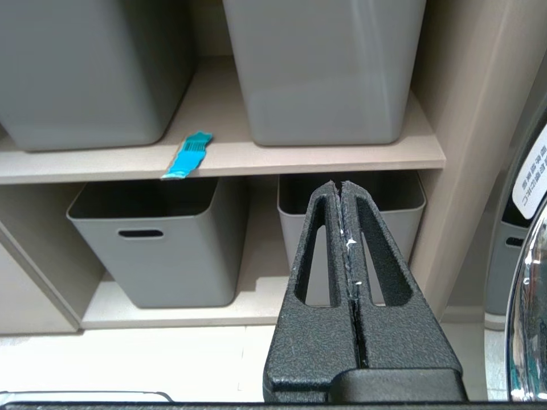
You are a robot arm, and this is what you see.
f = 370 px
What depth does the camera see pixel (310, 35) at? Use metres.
about 0.455 metres
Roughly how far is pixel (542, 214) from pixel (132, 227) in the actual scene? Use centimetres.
about 61.7 centimetres
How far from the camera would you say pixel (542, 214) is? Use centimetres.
about 28.9 centimetres
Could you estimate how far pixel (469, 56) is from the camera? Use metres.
about 0.431 metres
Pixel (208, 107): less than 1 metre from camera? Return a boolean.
true
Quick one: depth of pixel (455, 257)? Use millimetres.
about 586 millimetres
